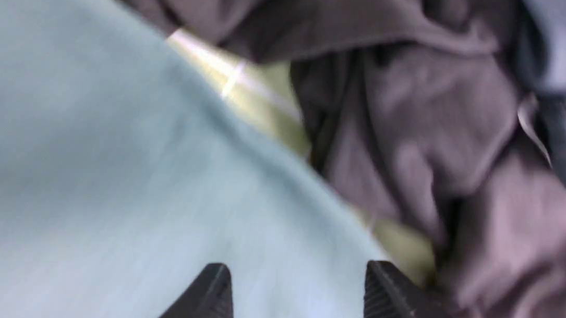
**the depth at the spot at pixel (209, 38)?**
That's 20.5 cm.

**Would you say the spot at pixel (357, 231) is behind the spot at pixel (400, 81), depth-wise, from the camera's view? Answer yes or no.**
Yes.

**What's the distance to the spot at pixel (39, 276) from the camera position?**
The spot at pixel (39, 276) sits about 18.1 cm away.

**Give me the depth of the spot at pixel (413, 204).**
20.2 cm.

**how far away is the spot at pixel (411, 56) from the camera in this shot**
17.8 cm or so.

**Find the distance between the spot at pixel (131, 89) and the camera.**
Around 19.7 cm.

